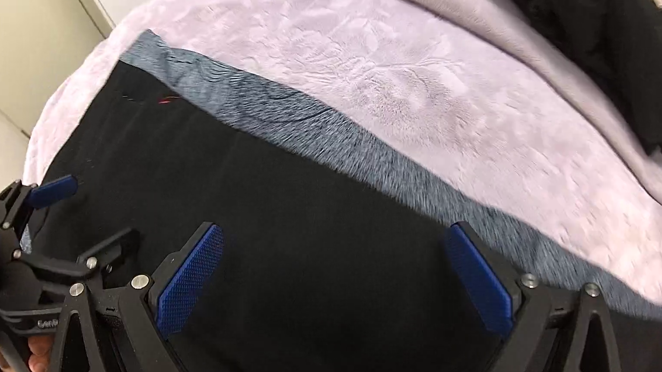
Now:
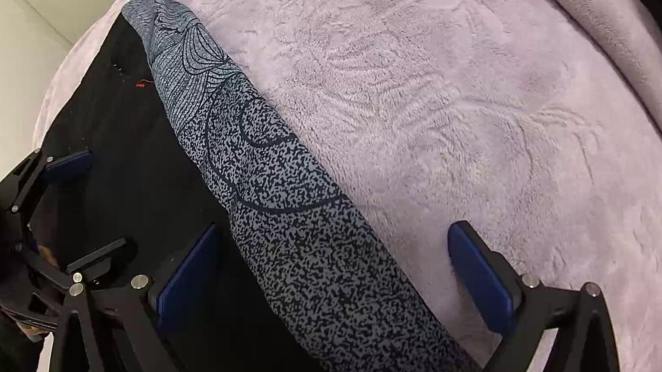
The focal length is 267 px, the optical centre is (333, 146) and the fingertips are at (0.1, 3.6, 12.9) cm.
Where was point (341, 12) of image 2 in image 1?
[305, 37]
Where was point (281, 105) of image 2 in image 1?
[287, 83]
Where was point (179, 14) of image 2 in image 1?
[182, 53]
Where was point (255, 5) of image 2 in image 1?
[246, 43]
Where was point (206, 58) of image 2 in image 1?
[223, 71]
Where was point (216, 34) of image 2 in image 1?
[221, 61]
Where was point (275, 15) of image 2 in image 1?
[265, 45]
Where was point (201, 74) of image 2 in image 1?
[222, 79]
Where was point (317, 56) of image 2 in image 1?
[299, 59]
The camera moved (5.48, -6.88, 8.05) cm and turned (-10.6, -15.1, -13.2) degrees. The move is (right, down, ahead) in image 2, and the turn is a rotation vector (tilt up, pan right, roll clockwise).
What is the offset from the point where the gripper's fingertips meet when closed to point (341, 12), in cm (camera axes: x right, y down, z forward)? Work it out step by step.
Match in image 1: (305, 37)
Lens distortion: small
Corrected for the turn = (305, 37) rotated by (10.6, 15.1, 13.2) degrees = (412, -25)
Shift in x = 412 − 341 = 71 px
Pixels from centre = 412 − 333 = 79 px
Depth = (focal length × move right − pixels from centre × move ahead) / shift = (267 × 5.48 − 79 × 8.05) / 71 = (1463.16 − 635.95) / 71 = 827.21 / 71 = 11.7 cm
Right of the camera ≈ 0.3 cm
Down from the camera ≈ -6.5 cm
Offset = (right, down, depth) − fingertips = (0.3, -6.5, 11.7) − (0.1, 3.6, 12.9) = (0.2, -10.1, -1.2) cm
Between the fingers? no
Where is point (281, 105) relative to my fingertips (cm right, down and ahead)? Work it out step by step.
Match in image 1: (287, 83)
Lens distortion: small
Corrected for the turn = (287, 83) rotated by (10.6, 15.1, 13.2) degrees = (379, 27)
Shift in x = 379 − 281 = 98 px
Pixels from centre = 379 − 333 = 46 px
Depth = (focal length × move right − pixels from centre × move ahead) / shift = (267 × 5.48 − 46 × 8.05) / 98 = (1463.16 − 370.3) / 98 = 1092.86 / 98 = 11.2 cm
Right of the camera = (x − centre x) × depth / focal length = (281 − 333) × 11.2 / 267 = -2.2 cm
Down from the camera = (y − centre y) × depth / focal length = (105 − 146) × 11.2 / 267 = -1.7 cm
Offset = (right, down, depth) − fingertips = (-2.2, -1.7, 11.2) − (0.1, 3.6, 12.9) = (-2.3, -5.3, -1.7) cm
Between the fingers? no
